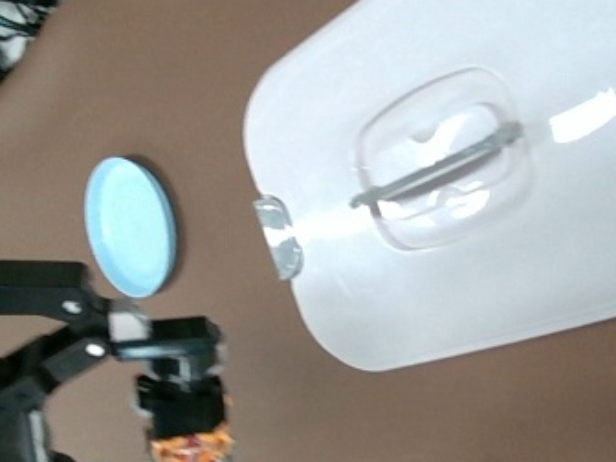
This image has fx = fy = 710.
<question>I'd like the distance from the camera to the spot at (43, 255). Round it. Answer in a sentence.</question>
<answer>From where the picture was taken, the spot at (43, 255) is about 1.14 meters away.</answer>
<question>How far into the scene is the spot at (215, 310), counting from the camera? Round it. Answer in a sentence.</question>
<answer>Looking through the camera, the spot at (215, 310) is about 0.86 meters away.</answer>
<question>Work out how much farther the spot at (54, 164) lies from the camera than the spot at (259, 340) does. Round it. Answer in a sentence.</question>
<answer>The front-to-back separation from the spot at (259, 340) back to the spot at (54, 164) is 0.25 meters.</answer>
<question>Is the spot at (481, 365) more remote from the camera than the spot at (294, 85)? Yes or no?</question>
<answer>Yes</answer>
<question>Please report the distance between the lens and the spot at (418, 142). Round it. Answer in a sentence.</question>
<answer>The spot at (418, 142) has a depth from the camera of 0.45 meters.</answer>
